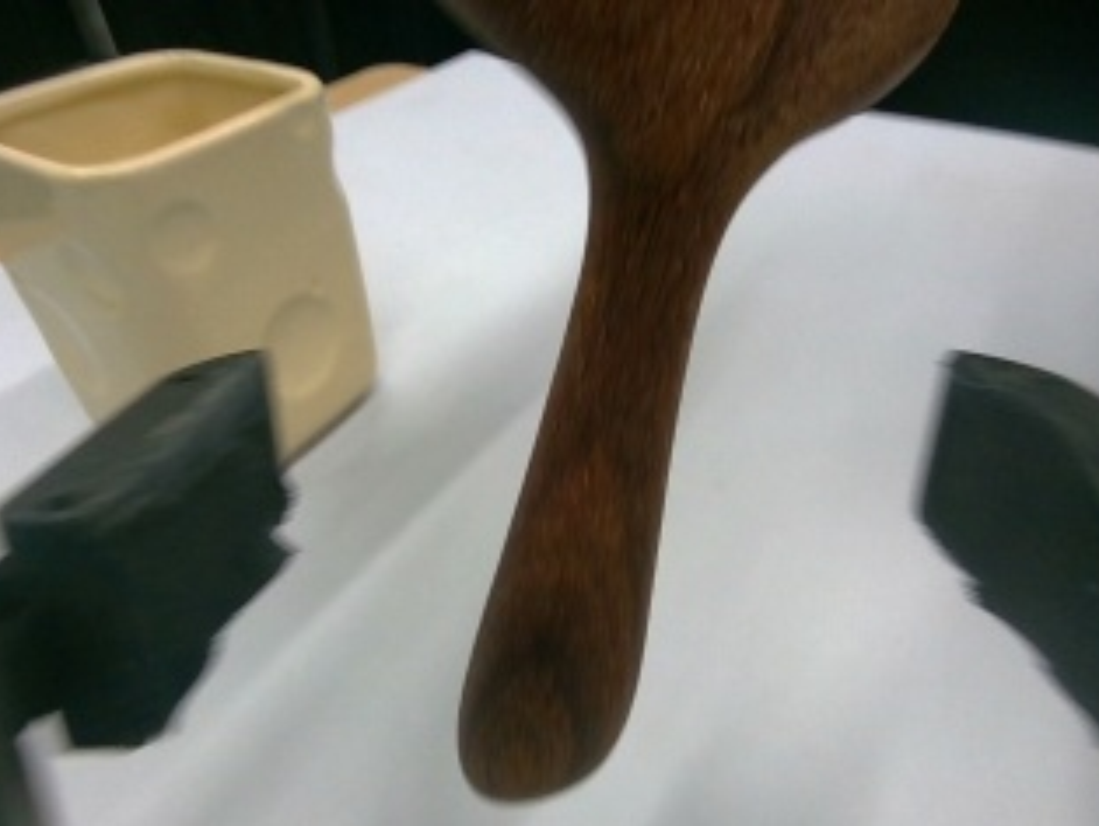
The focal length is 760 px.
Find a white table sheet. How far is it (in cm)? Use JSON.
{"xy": [852, 715], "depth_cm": 18.7}
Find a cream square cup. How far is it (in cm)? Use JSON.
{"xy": [145, 176], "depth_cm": 17.7}
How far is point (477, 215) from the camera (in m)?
0.394
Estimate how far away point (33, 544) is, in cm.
6.4
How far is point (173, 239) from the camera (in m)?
0.188
